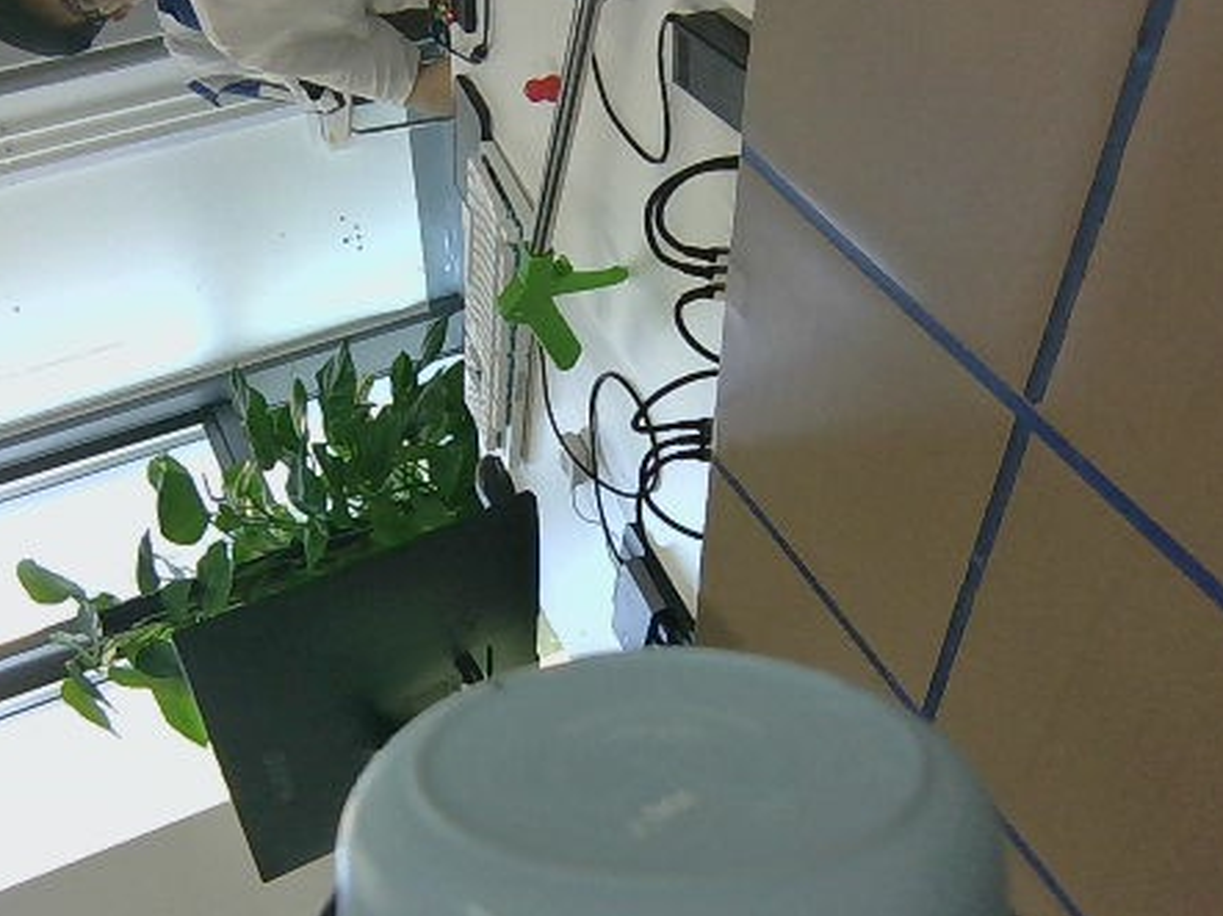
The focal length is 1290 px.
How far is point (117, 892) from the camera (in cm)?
262.3
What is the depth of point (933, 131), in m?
0.555
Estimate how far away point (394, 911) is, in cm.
10.4
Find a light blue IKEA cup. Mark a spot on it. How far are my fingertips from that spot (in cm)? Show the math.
Where the fingertips would meet: at (651, 914), depth: about 16.0 cm
Light blue IKEA cup: at (695, 881), depth: about 9.7 cm
Ahead = object depth - fingertip depth = 9.7 - 16.0 = -6.3 cm
Right of the fingertips: about -0.1 cm
Down from the fingertips: about -2.5 cm
Distance = sqrt(ahead^2 + right^2 + down^2) = sqrt((-6.3)^2 + (-0.1)^2 + (-2.5)^2) = 6.8 cm
